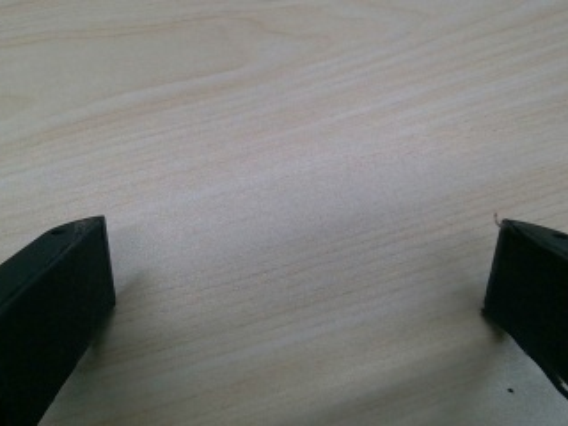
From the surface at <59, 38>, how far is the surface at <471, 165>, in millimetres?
151 mm
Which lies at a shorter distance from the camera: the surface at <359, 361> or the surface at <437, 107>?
the surface at <359, 361>
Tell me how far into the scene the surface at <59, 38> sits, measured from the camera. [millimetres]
139 mm
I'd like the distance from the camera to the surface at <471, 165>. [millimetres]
119 mm
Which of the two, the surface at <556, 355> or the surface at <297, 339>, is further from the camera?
the surface at <297, 339>
